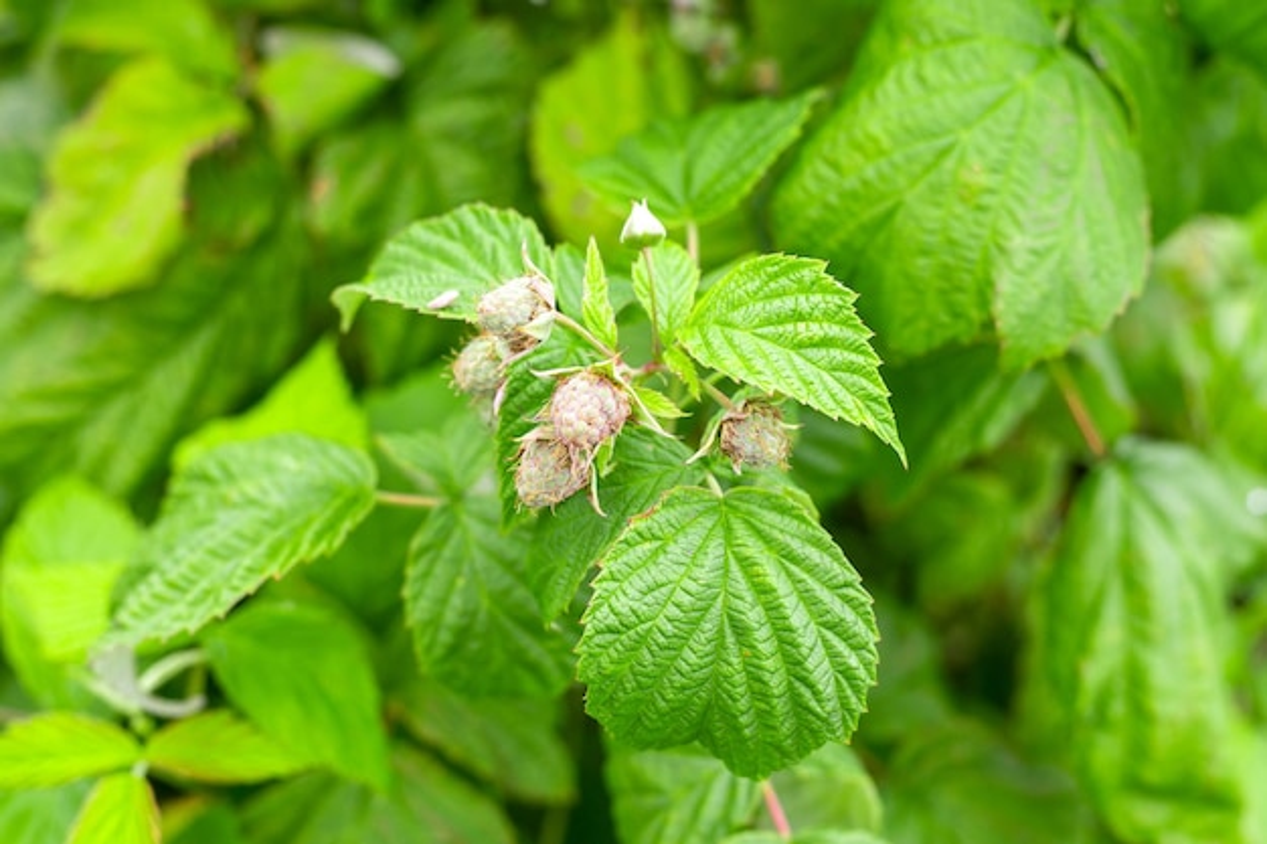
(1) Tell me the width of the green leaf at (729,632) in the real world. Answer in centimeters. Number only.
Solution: 4.6
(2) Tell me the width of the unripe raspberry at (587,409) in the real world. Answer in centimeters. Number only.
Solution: 1.2
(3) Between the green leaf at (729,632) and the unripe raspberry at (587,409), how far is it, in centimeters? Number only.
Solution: 4.4
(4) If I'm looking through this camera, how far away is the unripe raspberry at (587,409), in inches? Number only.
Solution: 10.0
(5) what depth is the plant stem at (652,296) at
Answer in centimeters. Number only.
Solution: 26.9
